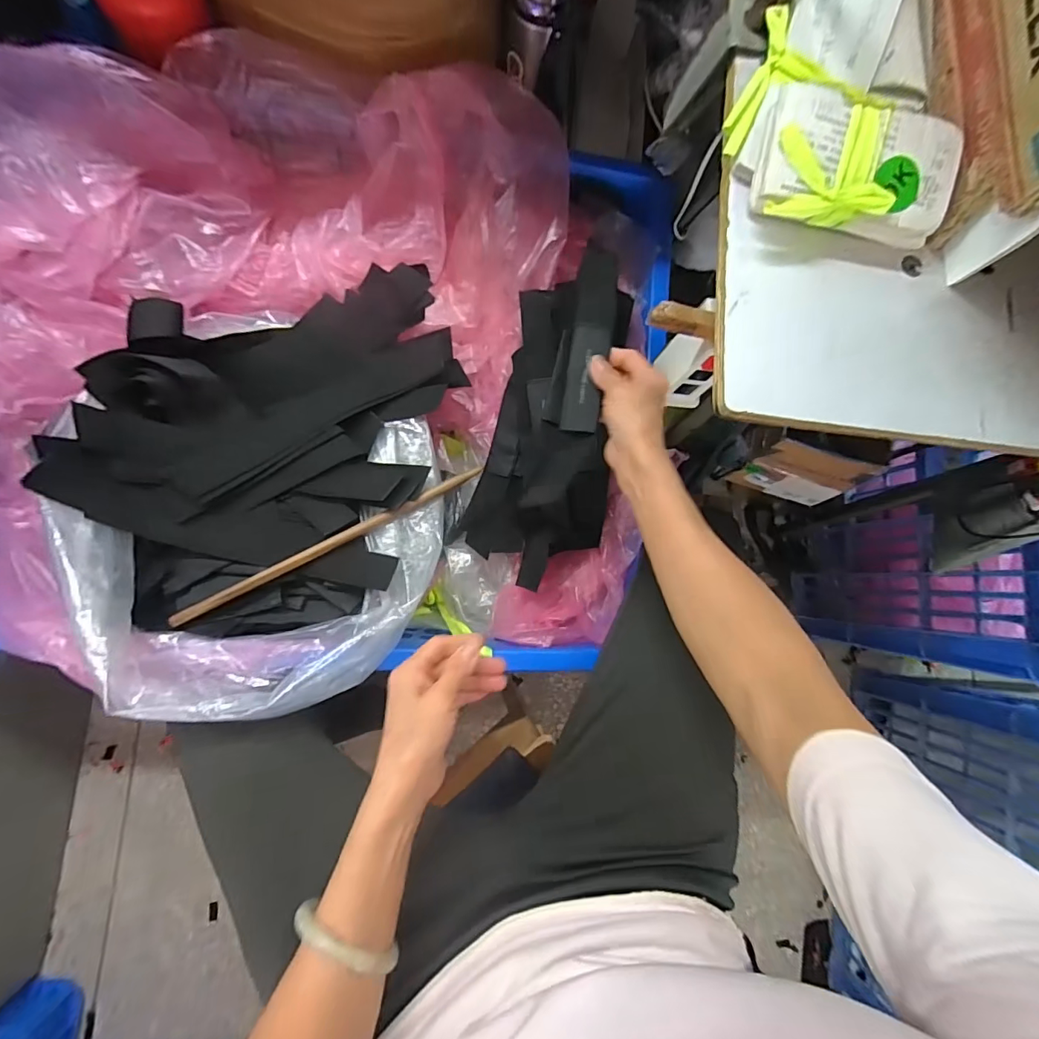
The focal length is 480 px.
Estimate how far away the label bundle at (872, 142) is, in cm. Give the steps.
Endpoints: (763, 145), (953, 191)
Real span ≈ 11.8 cm
Apparent span = √((953 − 763)² + (191 − 145)²) = 195 px
Distance from the camera = focal length × real span / apparent span = 480 × 11.8 / 195 = 29.0 cm
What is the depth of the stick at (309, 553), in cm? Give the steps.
Endpoints: (167, 626), (482, 468)
Real span ≈ 38.0 cm
Apparent span = √((482 − 167)² + (626 − 468)²) = 352 px
Distance from the camera = focal length × real span / apparent span = 480 × 38.0 / 352 = 51.8 cm
